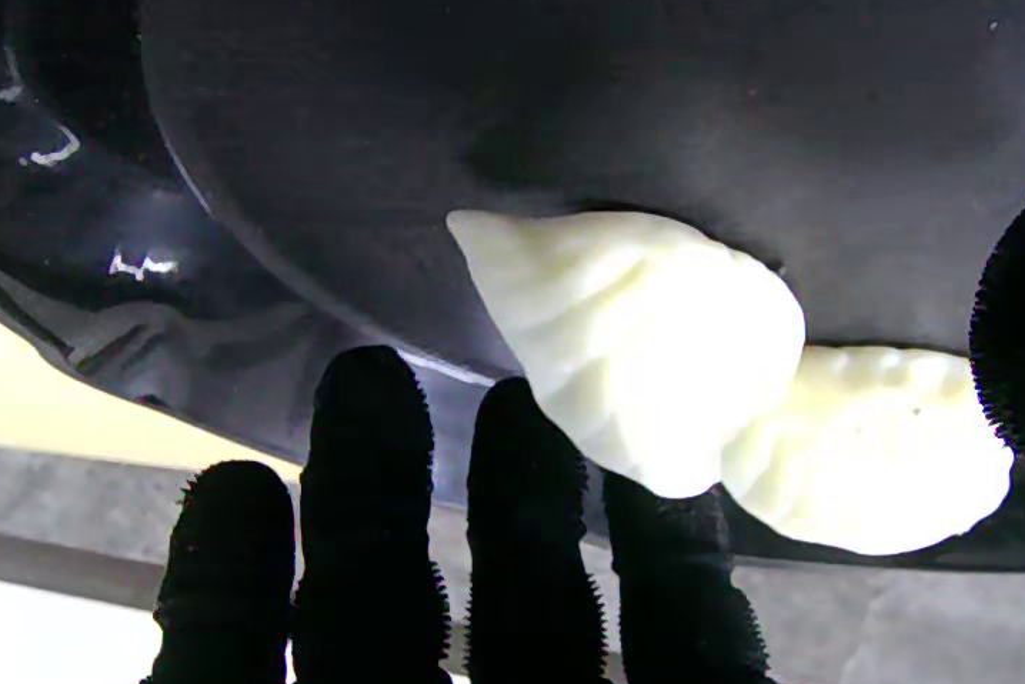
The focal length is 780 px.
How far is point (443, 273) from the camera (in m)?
0.15
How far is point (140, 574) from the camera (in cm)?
39.6
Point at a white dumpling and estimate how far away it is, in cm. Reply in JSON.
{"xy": [867, 467], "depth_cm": 14.4}
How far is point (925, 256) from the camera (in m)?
0.12
